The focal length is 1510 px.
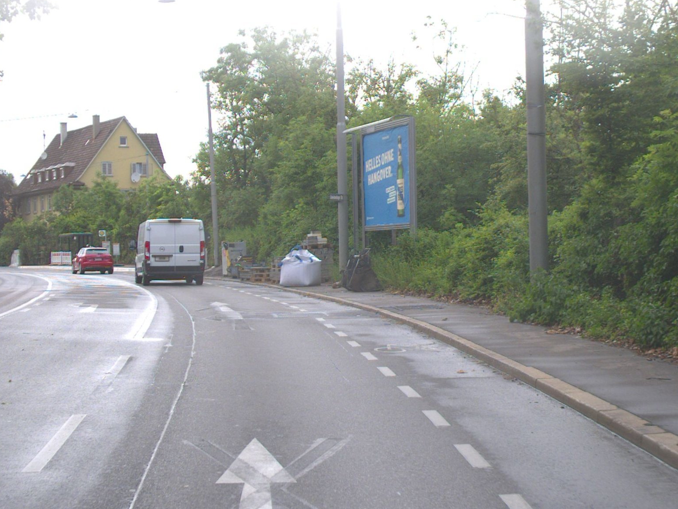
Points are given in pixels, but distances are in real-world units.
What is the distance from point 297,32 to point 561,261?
5184cm

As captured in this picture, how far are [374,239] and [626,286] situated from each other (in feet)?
74.7

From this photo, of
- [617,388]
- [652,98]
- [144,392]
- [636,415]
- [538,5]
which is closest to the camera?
[636,415]

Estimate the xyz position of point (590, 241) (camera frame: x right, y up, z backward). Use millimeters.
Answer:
(3630, 184, -21819)

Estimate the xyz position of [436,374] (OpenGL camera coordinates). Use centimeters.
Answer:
(102, -124, -1577)

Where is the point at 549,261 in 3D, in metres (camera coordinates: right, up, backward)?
(3.10, -0.10, -22.27)

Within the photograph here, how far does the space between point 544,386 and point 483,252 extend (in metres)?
14.6

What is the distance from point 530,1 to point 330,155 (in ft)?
123

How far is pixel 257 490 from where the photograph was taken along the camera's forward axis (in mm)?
8820

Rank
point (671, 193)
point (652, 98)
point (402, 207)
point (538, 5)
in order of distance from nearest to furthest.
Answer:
point (671, 193) → point (652, 98) → point (538, 5) → point (402, 207)

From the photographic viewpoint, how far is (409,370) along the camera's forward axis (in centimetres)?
1614

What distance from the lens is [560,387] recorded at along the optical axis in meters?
13.5

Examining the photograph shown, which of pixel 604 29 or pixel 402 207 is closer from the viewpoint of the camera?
pixel 604 29

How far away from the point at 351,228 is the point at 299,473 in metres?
39.3

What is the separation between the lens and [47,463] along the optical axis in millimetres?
10001

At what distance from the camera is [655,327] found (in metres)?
16.3

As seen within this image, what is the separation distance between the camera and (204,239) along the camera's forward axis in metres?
49.9

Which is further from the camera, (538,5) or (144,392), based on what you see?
(538,5)

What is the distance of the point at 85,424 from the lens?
39.4 feet

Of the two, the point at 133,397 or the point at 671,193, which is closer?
the point at 133,397

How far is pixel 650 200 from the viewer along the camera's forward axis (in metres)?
20.1

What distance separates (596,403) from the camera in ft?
40.2

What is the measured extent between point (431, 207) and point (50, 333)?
17.8 m
